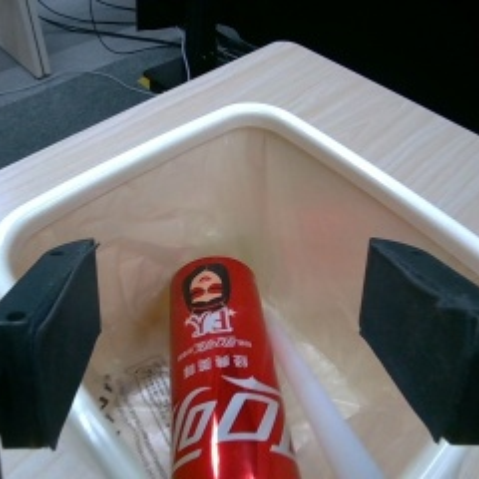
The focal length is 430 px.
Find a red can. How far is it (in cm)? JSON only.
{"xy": [222, 380], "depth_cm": 19.9}
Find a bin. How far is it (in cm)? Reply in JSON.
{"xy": [334, 150], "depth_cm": 19.8}
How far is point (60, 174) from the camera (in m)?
0.396
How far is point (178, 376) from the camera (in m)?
0.213
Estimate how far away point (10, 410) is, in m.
0.068
